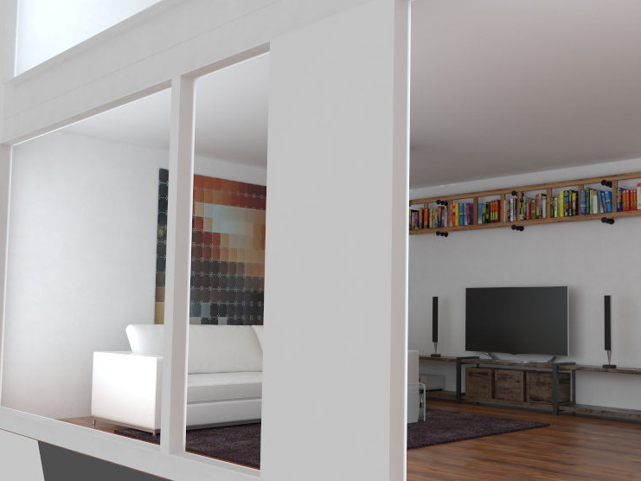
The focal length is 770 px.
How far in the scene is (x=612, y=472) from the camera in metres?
4.68

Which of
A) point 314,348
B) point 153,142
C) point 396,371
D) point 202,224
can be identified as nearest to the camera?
point 396,371

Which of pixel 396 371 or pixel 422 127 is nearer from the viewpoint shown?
pixel 396 371

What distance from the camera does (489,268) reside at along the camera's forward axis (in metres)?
8.60

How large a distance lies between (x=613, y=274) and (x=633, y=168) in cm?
105

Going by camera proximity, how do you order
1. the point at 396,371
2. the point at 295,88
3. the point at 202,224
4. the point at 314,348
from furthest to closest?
the point at 202,224 > the point at 295,88 > the point at 314,348 > the point at 396,371

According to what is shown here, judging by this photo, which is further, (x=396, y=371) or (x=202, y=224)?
(x=202, y=224)

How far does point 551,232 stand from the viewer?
26.5 feet

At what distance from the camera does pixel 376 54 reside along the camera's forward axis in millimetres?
3236

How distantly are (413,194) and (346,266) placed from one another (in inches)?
249

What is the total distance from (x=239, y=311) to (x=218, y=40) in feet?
13.7

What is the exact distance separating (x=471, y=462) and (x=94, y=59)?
12.1ft

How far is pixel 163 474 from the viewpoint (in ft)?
14.1

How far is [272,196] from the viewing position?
3.65 metres

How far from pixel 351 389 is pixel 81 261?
428cm

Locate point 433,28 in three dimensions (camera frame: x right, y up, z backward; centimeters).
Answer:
(62, 116, -424)

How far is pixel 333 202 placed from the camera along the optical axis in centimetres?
335

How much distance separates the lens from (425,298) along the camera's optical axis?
9209 mm

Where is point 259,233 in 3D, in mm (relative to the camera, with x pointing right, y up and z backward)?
(-659, 78, -8223)

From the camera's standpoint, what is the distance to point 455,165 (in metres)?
7.98

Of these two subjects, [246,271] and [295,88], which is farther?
[246,271]

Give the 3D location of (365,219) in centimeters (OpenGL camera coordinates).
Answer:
(19, 9, -320)

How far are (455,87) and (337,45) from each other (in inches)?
82.1
